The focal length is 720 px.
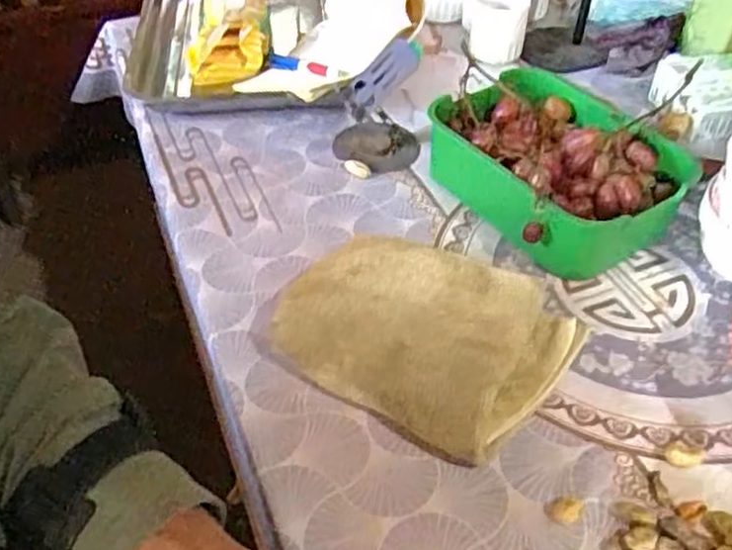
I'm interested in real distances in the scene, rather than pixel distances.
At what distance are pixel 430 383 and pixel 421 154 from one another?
1.020ft

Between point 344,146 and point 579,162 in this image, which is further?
point 344,146

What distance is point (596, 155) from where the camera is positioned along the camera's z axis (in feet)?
2.042

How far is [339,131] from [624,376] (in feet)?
1.255

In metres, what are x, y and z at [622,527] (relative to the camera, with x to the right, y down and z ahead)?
(0.160, 0.157, 0.455)

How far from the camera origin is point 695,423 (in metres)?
0.517

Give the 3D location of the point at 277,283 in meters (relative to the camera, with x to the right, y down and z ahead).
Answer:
(-0.076, 0.007, 0.606)

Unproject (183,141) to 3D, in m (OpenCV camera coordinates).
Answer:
(-0.195, -0.142, 0.758)

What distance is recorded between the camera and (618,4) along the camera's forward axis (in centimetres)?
90.3

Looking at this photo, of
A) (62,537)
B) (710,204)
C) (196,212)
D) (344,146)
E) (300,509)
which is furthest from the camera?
(344,146)

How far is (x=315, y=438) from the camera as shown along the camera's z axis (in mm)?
499

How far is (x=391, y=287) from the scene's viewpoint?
556mm

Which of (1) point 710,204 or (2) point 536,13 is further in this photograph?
(2) point 536,13

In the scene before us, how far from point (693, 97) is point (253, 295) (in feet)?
1.594

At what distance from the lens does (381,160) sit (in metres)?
0.725

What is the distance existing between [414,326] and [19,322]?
0.904 feet

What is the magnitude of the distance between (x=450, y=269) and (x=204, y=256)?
0.219 m

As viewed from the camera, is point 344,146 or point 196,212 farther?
point 344,146

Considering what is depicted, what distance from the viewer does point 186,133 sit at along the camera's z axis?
760mm

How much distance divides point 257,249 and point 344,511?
0.839 feet

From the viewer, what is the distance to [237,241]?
639 millimetres

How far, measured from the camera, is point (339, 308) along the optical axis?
21.13 inches

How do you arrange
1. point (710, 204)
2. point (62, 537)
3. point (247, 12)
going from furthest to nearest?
point (247, 12), point (710, 204), point (62, 537)
